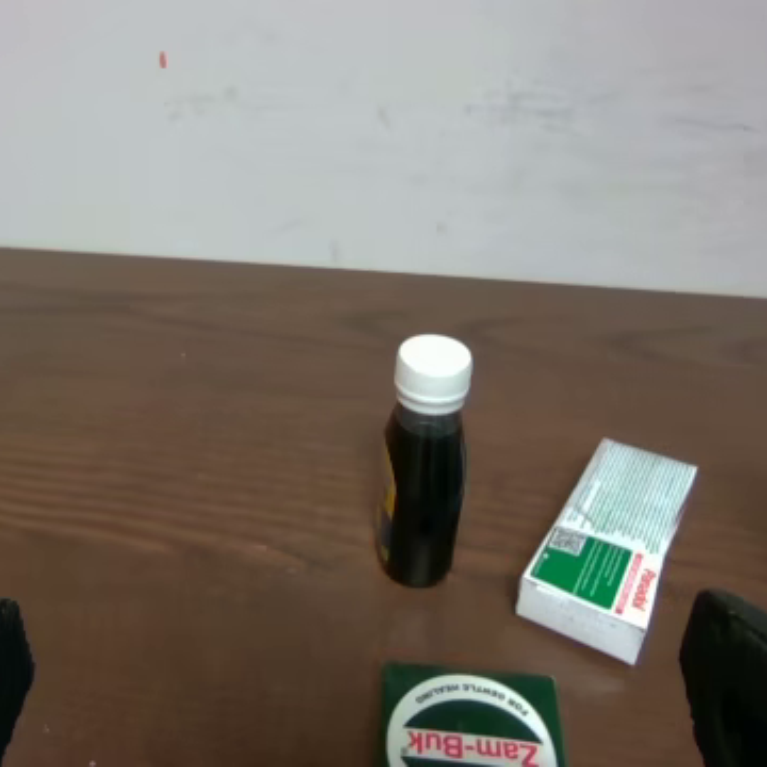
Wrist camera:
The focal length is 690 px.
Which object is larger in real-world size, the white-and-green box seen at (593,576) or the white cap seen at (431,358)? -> the white-and-green box
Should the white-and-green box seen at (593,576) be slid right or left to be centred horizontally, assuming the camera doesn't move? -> left
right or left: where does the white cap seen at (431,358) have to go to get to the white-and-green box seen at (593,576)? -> right
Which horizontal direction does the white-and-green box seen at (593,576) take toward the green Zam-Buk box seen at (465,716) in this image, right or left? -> left
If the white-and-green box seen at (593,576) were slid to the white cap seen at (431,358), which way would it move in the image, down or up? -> up
